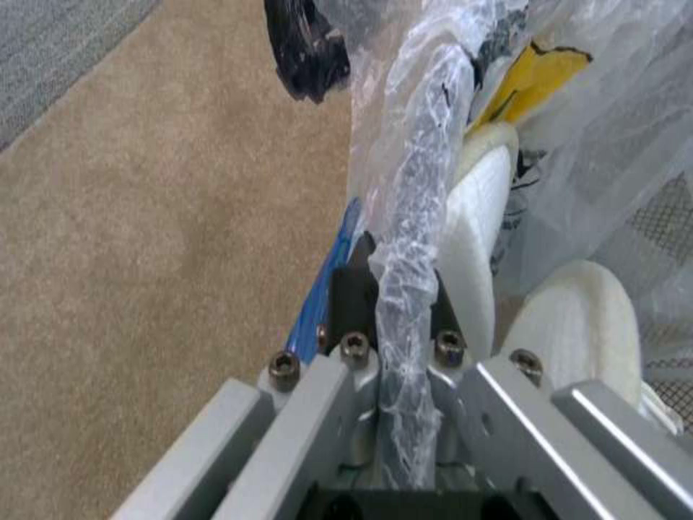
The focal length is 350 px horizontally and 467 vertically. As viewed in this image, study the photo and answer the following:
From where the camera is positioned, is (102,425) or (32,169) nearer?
(102,425)

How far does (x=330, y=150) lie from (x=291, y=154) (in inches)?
2.36

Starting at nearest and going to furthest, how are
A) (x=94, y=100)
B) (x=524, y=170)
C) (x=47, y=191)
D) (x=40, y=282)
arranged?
(x=524, y=170) → (x=40, y=282) → (x=47, y=191) → (x=94, y=100)

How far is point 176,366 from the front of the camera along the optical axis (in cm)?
36.4

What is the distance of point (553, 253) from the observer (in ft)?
0.720

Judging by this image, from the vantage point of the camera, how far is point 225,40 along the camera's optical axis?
1.933ft

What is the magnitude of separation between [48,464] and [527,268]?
0.412 meters

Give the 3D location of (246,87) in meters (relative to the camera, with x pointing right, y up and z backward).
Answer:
(-0.157, 0.208, -0.554)

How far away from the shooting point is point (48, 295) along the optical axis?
36.5 cm

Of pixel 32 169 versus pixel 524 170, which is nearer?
pixel 524 170

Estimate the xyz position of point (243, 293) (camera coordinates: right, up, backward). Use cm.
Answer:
(-12.0, -2.7, -41.3)

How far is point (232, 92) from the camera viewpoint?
543 mm

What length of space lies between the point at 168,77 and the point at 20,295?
0.296 meters

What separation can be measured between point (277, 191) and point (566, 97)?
37.9cm

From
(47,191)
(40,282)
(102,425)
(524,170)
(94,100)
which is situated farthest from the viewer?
(94,100)

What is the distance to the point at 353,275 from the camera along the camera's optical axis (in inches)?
4.61

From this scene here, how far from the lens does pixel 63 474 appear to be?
0.307 m

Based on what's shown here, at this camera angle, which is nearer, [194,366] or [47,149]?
[194,366]

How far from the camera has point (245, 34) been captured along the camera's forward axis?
23.92 inches

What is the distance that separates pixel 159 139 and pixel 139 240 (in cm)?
12.5

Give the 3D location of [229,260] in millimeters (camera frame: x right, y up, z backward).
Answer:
(-141, 2, -426)

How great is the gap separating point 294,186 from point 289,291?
0.125 m

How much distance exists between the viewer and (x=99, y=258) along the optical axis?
15.45 inches
